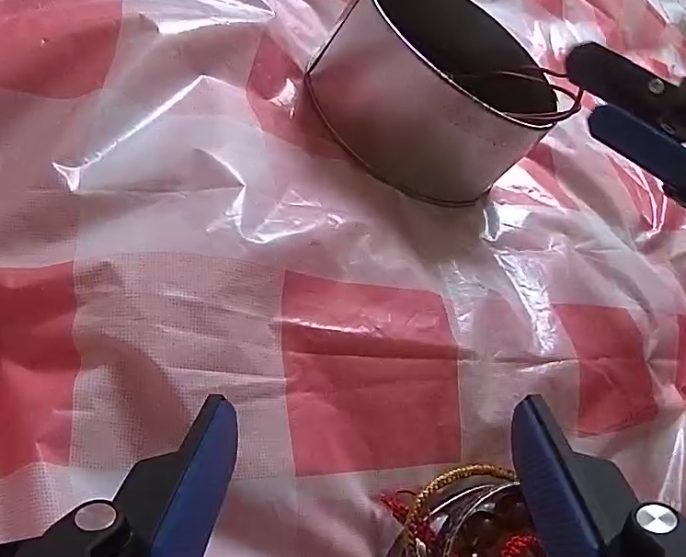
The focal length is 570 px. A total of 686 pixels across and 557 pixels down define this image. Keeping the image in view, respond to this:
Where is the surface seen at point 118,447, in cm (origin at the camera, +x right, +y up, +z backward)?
(-5.0, -3.7, -11.4)

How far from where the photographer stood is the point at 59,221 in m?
0.129

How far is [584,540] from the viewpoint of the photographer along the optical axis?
0.247 ft

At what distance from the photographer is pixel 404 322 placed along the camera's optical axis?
168 mm

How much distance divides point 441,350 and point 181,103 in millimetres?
110

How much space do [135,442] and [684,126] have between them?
17.5 centimetres

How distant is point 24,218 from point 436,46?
197mm

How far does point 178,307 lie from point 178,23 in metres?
0.103

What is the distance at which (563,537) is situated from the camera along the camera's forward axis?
8.4 centimetres

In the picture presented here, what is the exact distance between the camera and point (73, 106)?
0.458ft

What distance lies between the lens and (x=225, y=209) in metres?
0.150

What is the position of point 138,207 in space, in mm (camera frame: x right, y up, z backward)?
(-53, 18, -138)

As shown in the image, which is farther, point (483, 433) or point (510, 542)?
point (483, 433)

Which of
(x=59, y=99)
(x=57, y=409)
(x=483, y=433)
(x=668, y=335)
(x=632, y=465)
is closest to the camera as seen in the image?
(x=57, y=409)

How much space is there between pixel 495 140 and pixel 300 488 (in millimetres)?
136

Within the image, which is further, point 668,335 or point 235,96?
point 668,335

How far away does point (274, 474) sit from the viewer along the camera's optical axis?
0.132 m

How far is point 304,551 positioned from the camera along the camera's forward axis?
131 millimetres

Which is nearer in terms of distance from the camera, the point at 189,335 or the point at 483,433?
the point at 189,335

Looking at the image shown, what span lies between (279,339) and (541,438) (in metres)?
0.071

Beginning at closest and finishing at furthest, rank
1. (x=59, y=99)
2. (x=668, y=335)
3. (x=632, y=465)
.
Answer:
1. (x=59, y=99)
2. (x=632, y=465)
3. (x=668, y=335)

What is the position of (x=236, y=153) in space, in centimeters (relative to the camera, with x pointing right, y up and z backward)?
(-3.2, 3.7, -16.4)

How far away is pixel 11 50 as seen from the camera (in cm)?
13.2
